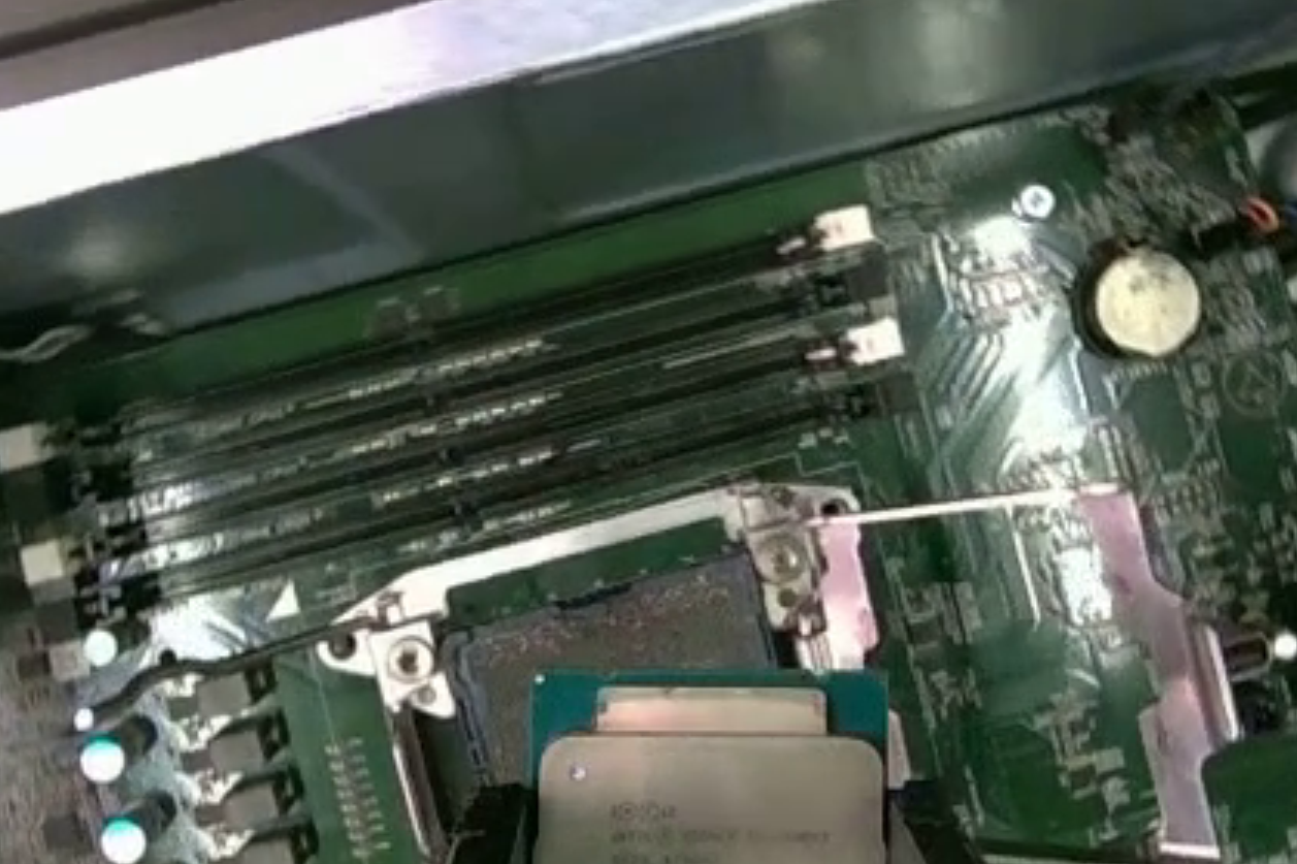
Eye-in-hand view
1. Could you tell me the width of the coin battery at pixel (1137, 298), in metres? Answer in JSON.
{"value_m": 0.023}
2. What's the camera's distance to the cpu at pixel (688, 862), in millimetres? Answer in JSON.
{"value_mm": 149}
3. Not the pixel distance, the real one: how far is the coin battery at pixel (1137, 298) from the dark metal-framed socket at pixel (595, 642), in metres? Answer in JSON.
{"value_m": 0.119}
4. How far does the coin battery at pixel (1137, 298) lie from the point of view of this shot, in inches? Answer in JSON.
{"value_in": 8.9}
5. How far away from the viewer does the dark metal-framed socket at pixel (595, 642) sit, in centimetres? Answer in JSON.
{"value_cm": 22.5}
